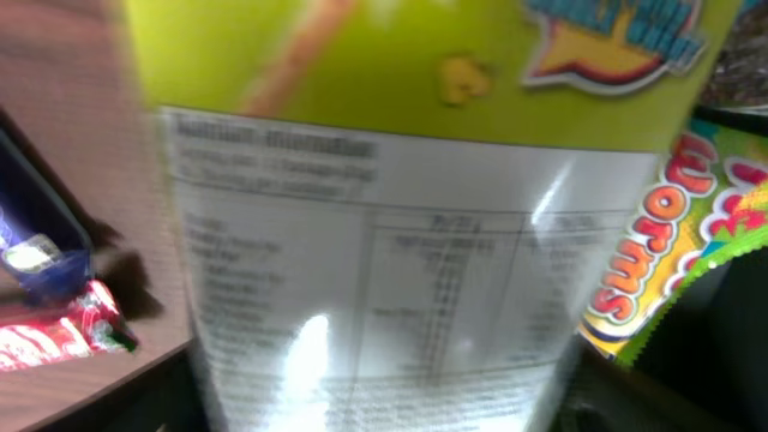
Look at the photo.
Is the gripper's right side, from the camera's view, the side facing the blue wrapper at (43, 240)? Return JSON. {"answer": "no"}
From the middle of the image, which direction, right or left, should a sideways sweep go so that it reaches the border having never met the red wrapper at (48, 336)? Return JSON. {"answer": "right"}
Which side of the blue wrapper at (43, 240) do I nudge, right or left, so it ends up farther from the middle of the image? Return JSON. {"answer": "right"}
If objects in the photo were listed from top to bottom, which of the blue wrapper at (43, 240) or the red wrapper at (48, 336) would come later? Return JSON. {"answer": "the red wrapper"}
